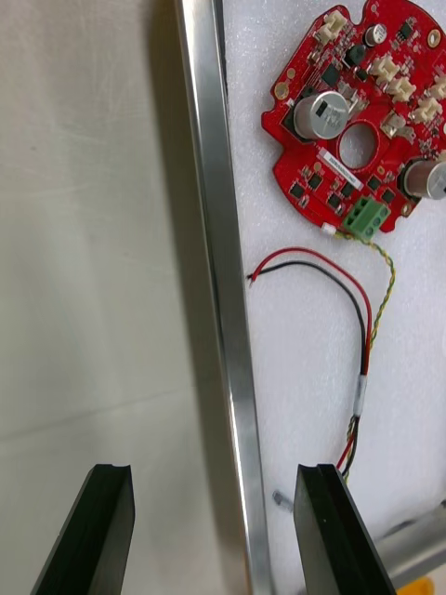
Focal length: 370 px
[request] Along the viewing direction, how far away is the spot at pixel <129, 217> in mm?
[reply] 144 millimetres.
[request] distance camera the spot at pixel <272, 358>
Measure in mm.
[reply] 183 millimetres.
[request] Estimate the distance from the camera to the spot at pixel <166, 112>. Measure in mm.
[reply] 139 millimetres.
